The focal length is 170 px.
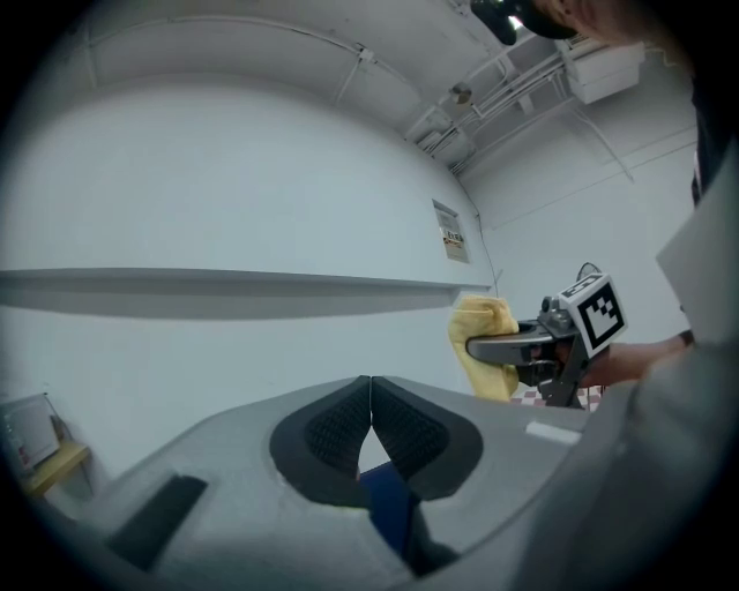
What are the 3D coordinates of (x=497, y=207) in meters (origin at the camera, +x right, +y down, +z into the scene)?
(1.382, -0.926, 1.528)

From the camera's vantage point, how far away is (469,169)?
5.621ft

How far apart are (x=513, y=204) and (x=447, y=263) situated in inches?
46.90

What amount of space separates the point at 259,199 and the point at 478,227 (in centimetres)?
205.9

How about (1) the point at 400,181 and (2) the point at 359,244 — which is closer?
(2) the point at 359,244

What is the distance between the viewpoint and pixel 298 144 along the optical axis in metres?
0.69

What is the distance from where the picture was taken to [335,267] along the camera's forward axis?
67.9 cm

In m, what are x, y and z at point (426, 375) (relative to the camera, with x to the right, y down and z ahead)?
(0.368, 0.540, 1.031)

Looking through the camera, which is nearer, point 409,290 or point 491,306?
point 491,306

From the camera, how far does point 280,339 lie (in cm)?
64.0

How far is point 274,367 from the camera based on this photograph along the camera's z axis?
604mm

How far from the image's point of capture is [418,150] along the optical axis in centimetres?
142.9

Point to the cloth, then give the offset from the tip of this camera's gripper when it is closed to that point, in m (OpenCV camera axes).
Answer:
(489, 378), offset (0.138, 0.052, 0.066)

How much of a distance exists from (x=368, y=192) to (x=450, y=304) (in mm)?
1035

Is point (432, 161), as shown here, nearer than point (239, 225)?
No

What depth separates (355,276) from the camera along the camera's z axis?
28.44 inches

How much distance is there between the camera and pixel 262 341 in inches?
23.75

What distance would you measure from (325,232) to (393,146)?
1.14 meters
